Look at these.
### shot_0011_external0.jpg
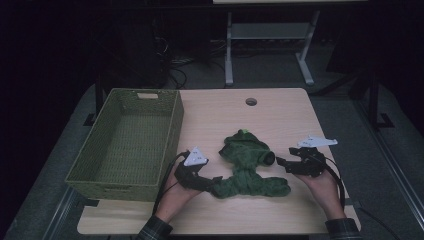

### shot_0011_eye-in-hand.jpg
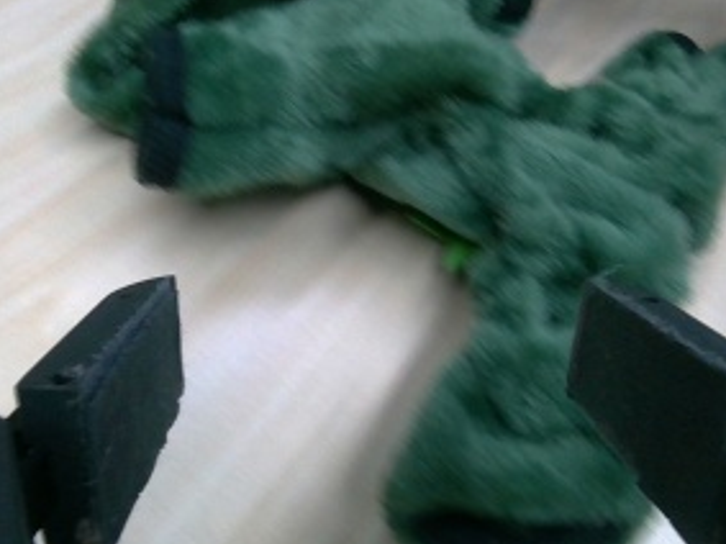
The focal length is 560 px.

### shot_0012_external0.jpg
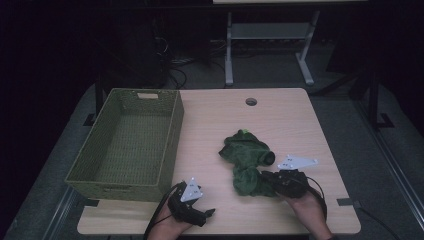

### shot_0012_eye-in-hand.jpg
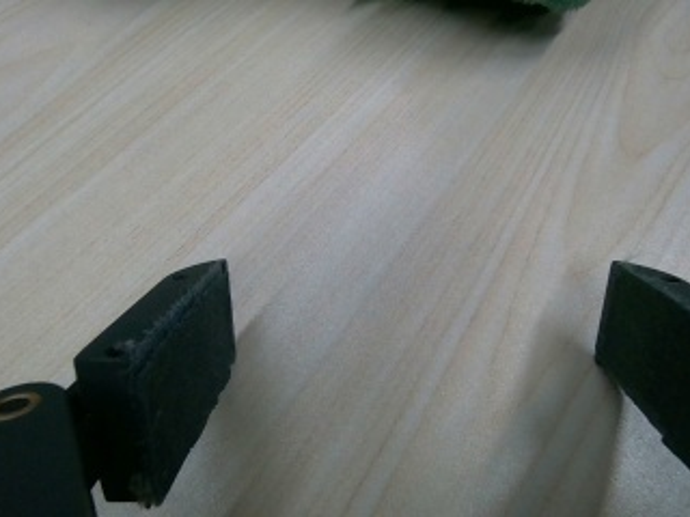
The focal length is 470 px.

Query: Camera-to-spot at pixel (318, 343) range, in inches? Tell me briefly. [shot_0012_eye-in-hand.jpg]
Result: It's 4.2 in away.
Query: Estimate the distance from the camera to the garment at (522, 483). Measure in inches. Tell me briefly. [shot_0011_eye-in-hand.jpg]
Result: The camera is 4.8 in from the garment at (522, 483).
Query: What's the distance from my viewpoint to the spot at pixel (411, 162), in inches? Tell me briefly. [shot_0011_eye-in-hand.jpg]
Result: It's 7.0 in away.
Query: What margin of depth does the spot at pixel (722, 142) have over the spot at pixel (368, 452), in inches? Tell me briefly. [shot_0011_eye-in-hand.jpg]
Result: It's 1.7 in farther away.
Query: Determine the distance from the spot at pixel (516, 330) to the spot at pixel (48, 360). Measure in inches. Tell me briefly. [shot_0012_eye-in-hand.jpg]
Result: That's roughly 4.1 in.
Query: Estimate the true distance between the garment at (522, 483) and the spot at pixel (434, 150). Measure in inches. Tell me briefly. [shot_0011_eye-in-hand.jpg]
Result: About 4.0 in apart.
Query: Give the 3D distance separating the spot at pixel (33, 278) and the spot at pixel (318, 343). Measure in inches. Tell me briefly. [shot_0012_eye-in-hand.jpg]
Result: Estimated: 2.8 in.
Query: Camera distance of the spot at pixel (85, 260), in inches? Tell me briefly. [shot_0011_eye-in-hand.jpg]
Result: It's 6.7 in away.
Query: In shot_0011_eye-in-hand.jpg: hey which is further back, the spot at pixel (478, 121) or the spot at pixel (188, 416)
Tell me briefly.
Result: The spot at pixel (478, 121) is more distant.
